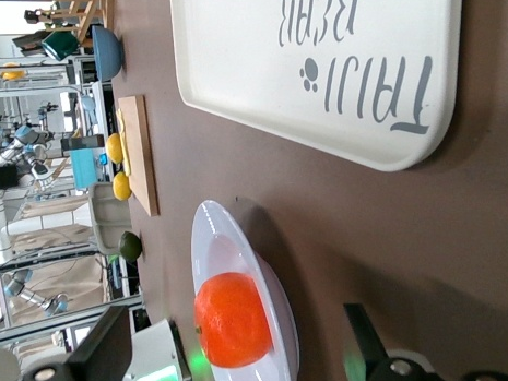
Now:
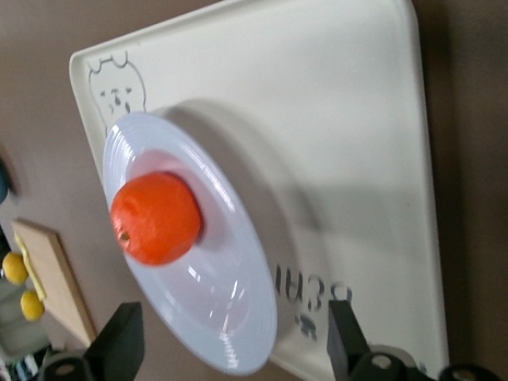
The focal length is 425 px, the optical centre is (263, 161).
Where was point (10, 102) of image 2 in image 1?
out of view
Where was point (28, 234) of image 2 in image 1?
[125, 102]
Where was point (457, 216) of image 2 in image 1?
out of view
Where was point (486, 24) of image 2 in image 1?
out of view
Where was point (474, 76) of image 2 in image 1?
out of view
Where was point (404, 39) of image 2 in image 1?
out of view
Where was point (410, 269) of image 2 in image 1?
out of view
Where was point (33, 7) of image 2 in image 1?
out of view
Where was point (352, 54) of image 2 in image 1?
out of view
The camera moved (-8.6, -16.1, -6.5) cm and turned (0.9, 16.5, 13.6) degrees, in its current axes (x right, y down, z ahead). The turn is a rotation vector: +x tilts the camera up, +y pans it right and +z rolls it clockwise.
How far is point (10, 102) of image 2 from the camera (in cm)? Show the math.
Same point in image 1: out of view, so can't triangulate
Estimated depth: about 70.4 cm
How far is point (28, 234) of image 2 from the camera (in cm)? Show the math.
Same point in image 1: (125, 102)
Lens distortion: small
With the camera's turn undone = (125, 102) rotated by (-0.9, -16.5, -13.6) degrees = (-39, 155)
Shift in y = 155 - 234 = -79 px
Pixels from centre = 155 - 161 = -6 px
Depth = (focal length * move down - pixels from centre * move ahead) / shift = (425 * (-16.1) - (-6) * (-6.5)) / (-79) = (-6842.5 - 39) / (-79) = -6881.5 / (-79) = 87.1 cm
